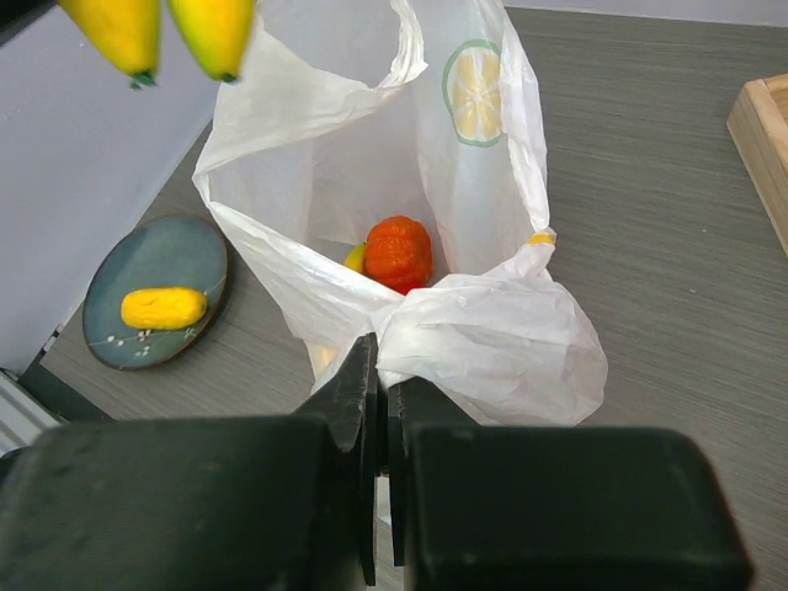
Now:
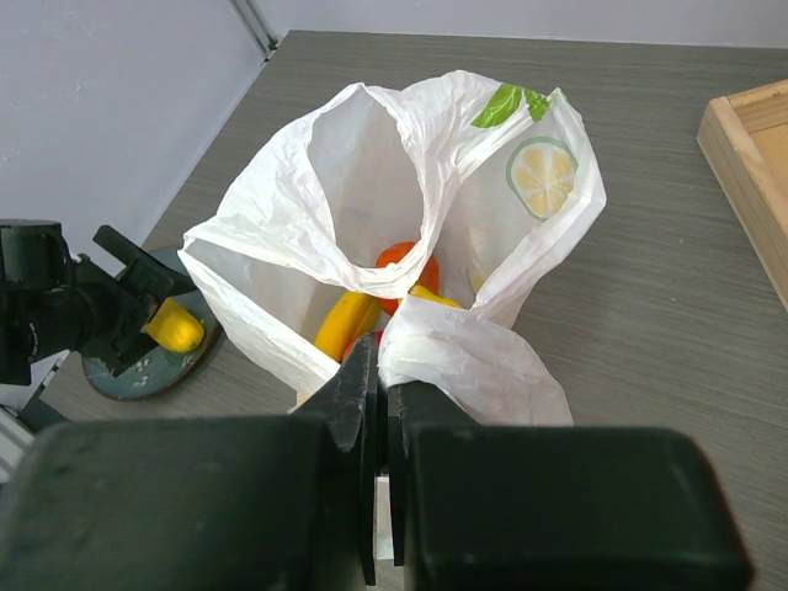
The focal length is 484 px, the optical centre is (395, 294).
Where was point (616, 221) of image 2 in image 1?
[636, 206]
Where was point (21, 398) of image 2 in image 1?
[22, 362]
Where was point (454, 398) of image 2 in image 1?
moved
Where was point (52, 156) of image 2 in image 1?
[53, 116]
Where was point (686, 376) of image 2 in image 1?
[701, 370]
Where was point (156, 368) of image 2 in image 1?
[158, 339]
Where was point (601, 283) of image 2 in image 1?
[618, 271]
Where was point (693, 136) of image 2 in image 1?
[723, 120]
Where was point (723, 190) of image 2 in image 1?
[751, 179]
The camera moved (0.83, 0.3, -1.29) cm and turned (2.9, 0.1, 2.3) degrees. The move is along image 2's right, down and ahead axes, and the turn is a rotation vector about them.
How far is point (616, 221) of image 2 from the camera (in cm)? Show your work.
Same point in image 1: (636, 206)
Lens distortion: small
Without the rotation = (636, 206) rotated by (-2.9, -0.1, -2.3) degrees = (630, 222)
Shift in x = 630 - 616 = 14 px
Pixels from centre = 630 - 395 = 235 px
Depth = (focal length * move right - pixels from centre * move ahead) / shift = (484 * 0.83 - 235 * (-1.29)) / 14 = (401.72 - (-303.15)) / 14 = 704.87 / 14 = 50.3 cm
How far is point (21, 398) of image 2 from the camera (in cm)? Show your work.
Same point in image 1: (22, 362)
Lens distortion: small
Without the rotation = (22, 362) rotated by (-2.9, -0.1, -2.3) degrees = (21, 402)
Shift in y = 402 - 398 = 4 px, too small to triangulate
Depth by eye ~ 67.6 cm
